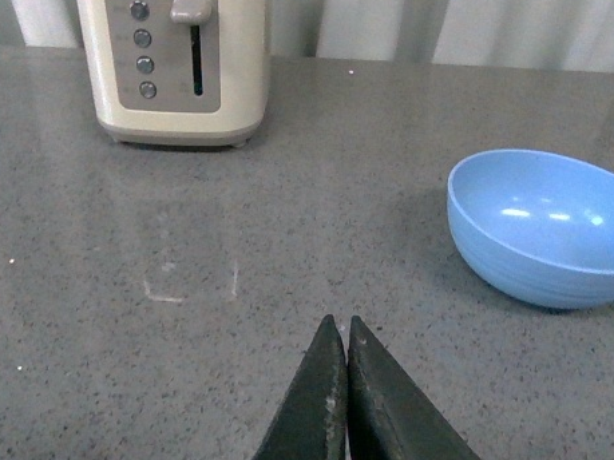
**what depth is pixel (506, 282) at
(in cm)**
31.1

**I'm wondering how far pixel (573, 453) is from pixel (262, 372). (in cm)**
15.5

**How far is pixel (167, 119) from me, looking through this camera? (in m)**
0.442

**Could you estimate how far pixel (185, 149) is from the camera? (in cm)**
47.8

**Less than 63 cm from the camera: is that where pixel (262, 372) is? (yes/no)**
yes

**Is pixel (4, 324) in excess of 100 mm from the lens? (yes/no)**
yes

